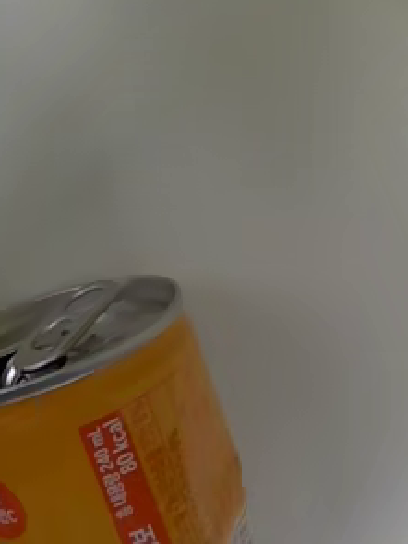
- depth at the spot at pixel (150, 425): 11.9 centimetres
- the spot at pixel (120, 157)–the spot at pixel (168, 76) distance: 2.1 centimetres
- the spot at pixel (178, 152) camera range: 16.2 centimetres
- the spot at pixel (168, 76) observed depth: 15.8 centimetres
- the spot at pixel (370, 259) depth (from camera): 17.8 centimetres
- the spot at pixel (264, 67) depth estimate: 16.3 centimetres
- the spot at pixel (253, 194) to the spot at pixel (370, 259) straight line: 3.4 centimetres
